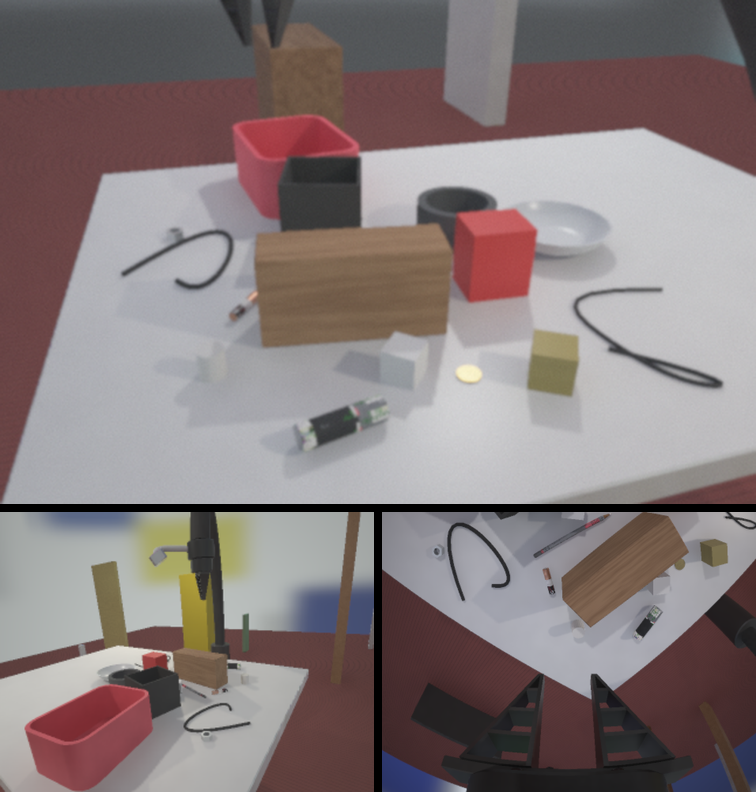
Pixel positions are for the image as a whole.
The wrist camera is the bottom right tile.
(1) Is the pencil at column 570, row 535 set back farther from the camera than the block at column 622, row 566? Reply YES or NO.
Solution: YES
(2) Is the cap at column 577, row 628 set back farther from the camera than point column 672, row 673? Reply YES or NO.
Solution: NO
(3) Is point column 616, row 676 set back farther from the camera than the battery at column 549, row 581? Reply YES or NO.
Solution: YES
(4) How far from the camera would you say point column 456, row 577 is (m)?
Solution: The depth is 0.321 meters.
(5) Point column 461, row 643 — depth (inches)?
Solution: Roughly 49.9 inches.
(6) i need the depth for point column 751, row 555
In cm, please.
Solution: It's roughly 31.0 centimeters from the lens.
